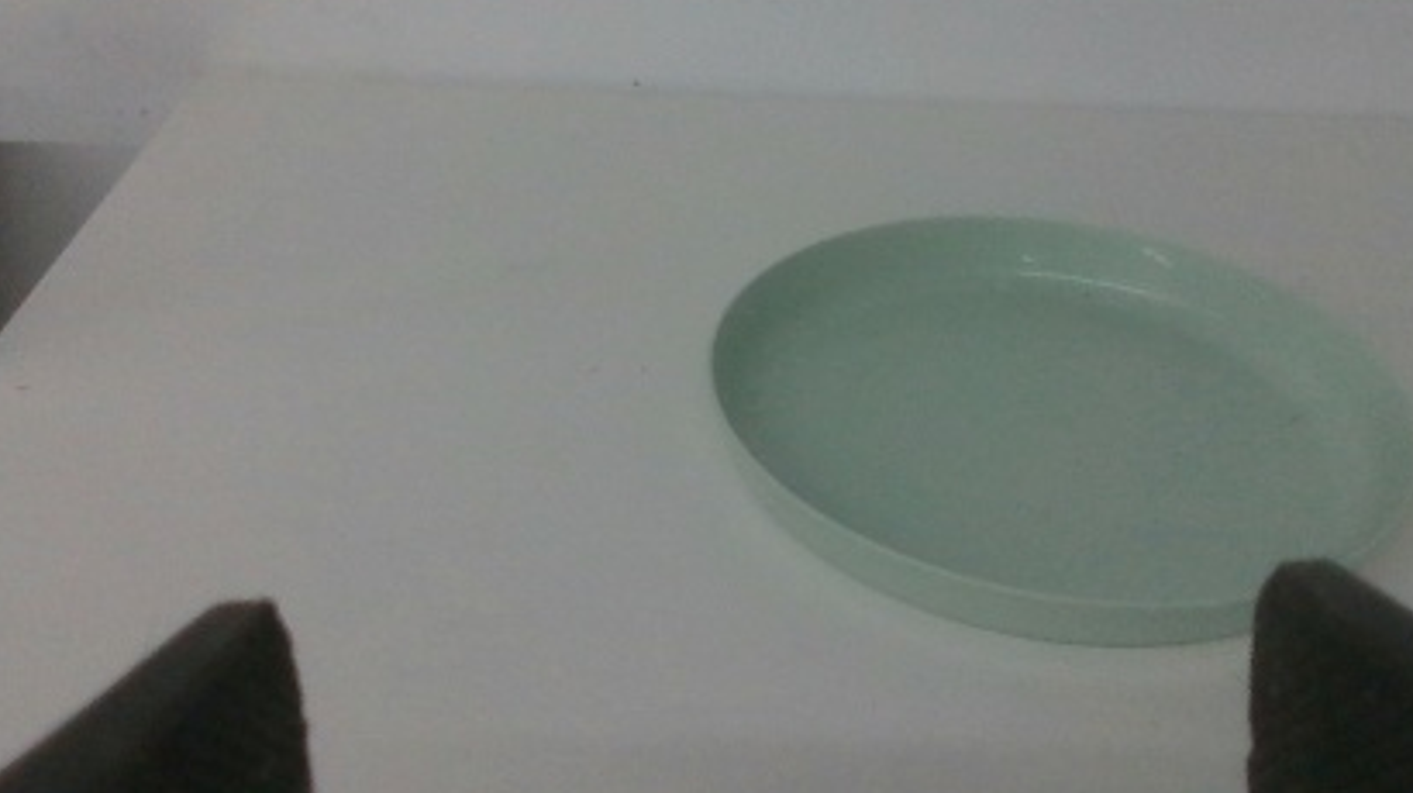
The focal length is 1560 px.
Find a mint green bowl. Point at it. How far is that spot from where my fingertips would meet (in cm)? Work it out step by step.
Where the fingertips would meet: at (791, 700), depth ≈ 11.9 cm
Mint green bowl: at (1059, 425), depth ≈ 42.6 cm
Forward = object depth - fingertip depth = 42.6 - 11.9 = 30.7 cm
Right of the fingertips ≈ 8.3 cm
Down from the fingertips ≈ 0.5 cm
Distance = sqrt(forward^2 + right^2 + down^2) = sqrt(30.7^2 + 8.3^2 + 0.5^2) = 31.8 cm
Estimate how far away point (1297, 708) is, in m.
0.110
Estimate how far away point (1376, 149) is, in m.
0.613
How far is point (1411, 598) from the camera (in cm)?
37.0
